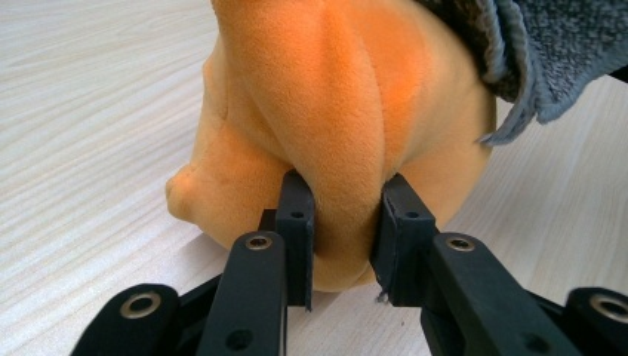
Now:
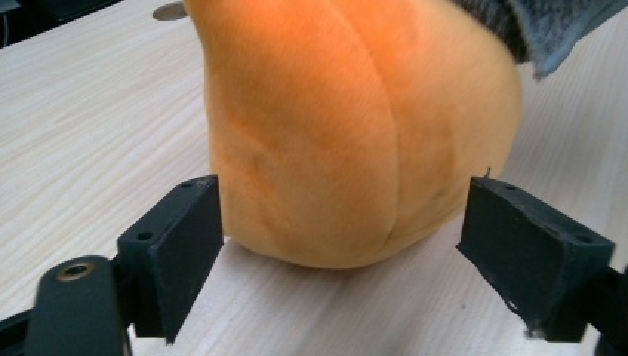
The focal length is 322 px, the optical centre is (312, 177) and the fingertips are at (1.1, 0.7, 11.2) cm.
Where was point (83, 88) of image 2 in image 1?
[49, 35]
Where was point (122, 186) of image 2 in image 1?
[78, 150]
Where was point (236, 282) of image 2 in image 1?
[187, 271]
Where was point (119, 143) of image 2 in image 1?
[82, 103]
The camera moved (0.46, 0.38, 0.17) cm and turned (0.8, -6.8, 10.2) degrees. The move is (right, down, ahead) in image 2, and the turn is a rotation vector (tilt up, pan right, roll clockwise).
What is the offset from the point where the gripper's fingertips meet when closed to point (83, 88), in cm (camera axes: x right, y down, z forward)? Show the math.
Same point in image 1: (49, 35)
Lens distortion: small
Without the rotation = (49, 35) rotated by (-0.8, 6.8, -10.2) degrees = (90, 93)
Disparity in x = 90 − 83 = 7 px, too small to triangulate
Depth ≈ 26.2 cm
Right of the camera ≈ -18.9 cm
Down from the camera ≈ -7.3 cm
Offset = (right, down, depth) − fingertips = (-18.9, -7.3, 26.2) − (1.1, 0.7, 11.2) = (-20.0, -8.0, 15.0) cm
Is that point where the fingertips would close? no
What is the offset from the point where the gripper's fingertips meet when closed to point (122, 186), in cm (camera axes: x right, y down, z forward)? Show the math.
Same point in image 1: (78, 150)
Lens distortion: small
Without the rotation = (78, 150) rotated by (-0.8, 6.8, -10.2) degrees = (131, 192)
Disparity in x = 131 − 122 = 9 px, too small to triangulate
Depth ≈ 19.0 cm
Right of the camera = (x − centre x) × depth ÷ focal length = (122 − 312) × 19.0 ÷ 322 = -11.2 cm
Down from the camera = (y − centre y) × depth ÷ focal length = (186 − 177) × 19.0 ÷ 322 = 0.5 cm
Offset = (right, down, depth) − fingertips = (-11.2, 0.5, 19.0) − (1.1, 0.7, 11.2) = (-12.3, -0.2, 7.8) cm
Is that point where the fingertips would close? no
